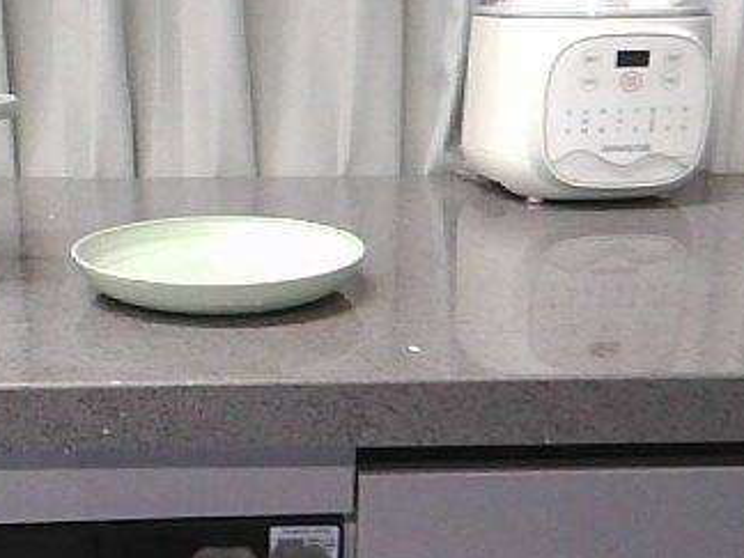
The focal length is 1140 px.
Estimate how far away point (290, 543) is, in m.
0.656
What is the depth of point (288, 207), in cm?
105.1
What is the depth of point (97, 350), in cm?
65.2
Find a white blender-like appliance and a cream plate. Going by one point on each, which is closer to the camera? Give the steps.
White blender-like appliance: pixel (589, 95), depth: about 99.0 cm
Cream plate: pixel (200, 262), depth: about 81.4 cm
Comparison: 81.4 < 99.0
Answer: cream plate
